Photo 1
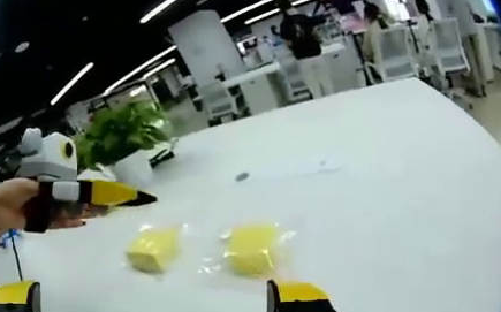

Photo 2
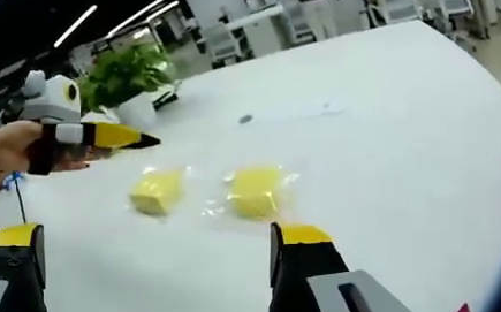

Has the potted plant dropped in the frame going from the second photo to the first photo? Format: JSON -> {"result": "yes"}
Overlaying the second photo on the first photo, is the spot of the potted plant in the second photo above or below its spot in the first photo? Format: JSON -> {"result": "above"}
